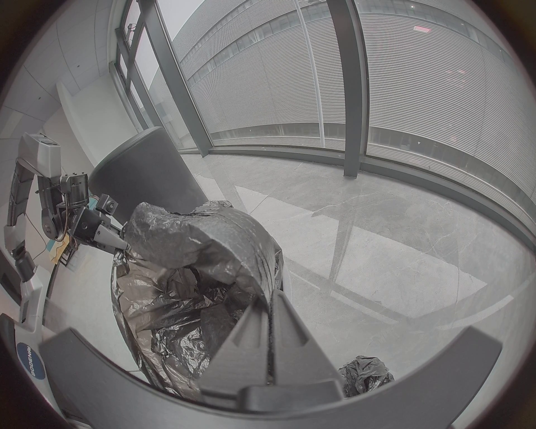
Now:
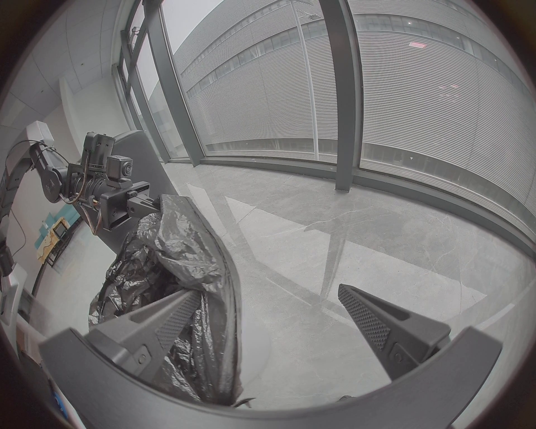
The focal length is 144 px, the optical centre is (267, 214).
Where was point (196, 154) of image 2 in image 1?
[204, 144]
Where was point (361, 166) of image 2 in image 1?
[368, 152]
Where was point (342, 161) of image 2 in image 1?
[350, 148]
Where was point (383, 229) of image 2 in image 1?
[388, 212]
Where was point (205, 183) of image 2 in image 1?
[217, 172]
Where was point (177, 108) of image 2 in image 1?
[183, 101]
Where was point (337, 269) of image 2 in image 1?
[347, 246]
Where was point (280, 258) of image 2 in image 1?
[297, 238]
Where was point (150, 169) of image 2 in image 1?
[174, 165]
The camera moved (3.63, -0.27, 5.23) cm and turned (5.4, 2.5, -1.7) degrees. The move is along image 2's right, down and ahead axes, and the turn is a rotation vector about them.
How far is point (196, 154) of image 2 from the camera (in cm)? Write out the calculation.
Match in image 1: (204, 144)
Lens distortion: too large to triangulate
Depth by eye ≈ 137.1 cm
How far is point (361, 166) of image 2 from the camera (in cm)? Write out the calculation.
Match in image 1: (368, 152)
Lens distortion: too large to triangulate
Depth by eye ≈ 59.7 cm
